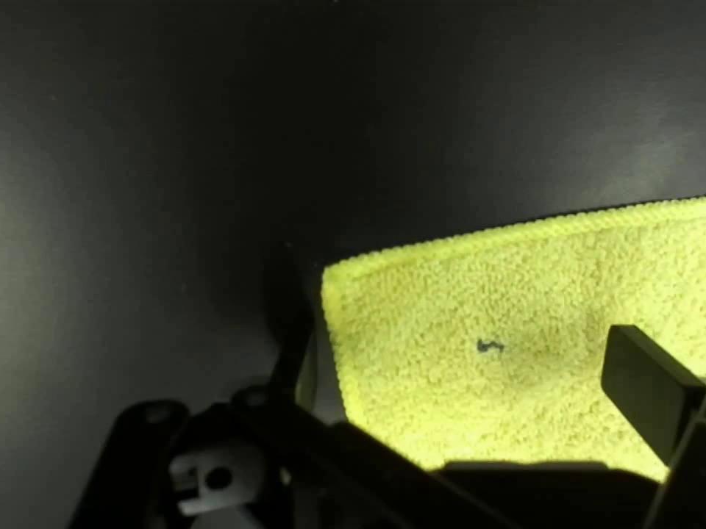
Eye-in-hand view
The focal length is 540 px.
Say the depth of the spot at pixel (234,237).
0.147 m
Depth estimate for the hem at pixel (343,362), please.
0.160 m
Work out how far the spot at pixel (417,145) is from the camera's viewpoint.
0.146 m
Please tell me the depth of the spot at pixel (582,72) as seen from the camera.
0.145 m
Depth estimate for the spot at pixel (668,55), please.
0.146 m
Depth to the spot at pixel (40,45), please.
0.127 m
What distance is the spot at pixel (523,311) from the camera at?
0.163 m
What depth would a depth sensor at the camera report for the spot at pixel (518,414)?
0.173 m
